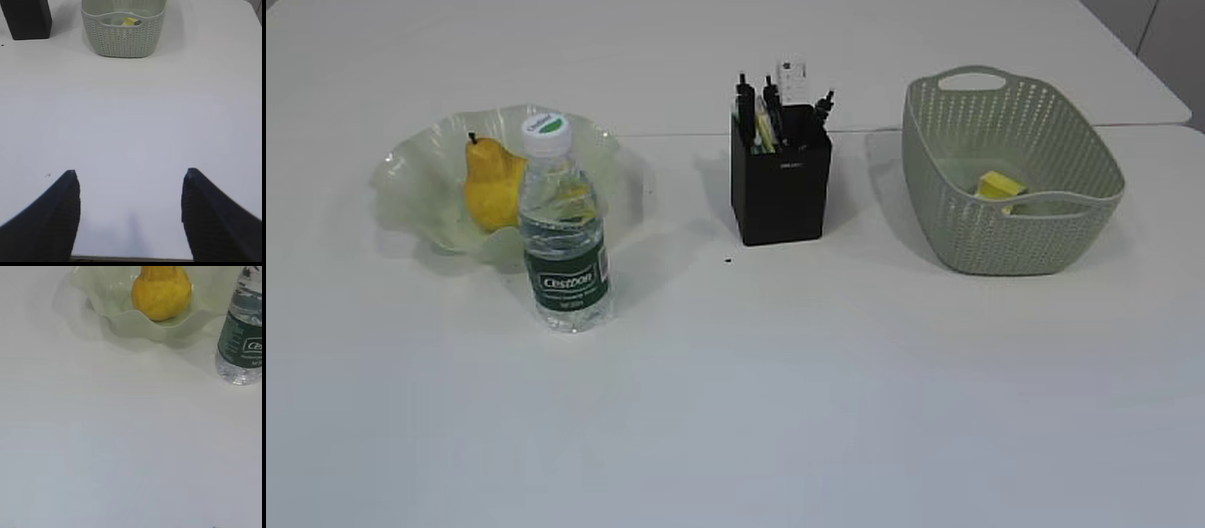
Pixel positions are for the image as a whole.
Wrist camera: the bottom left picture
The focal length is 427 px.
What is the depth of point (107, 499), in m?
0.39
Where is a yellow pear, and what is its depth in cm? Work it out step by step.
Pixel: (161, 290)
Edge pixels: (132, 288), (192, 288)
Size in the image = 192 - 132 = 60 px
Actual size ≈ 7.3 cm
Distance from the camera = focal length · actual size / size in the image = 427 · 7.3 / 60 = 52.0 cm
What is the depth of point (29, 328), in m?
0.55
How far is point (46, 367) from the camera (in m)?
0.51
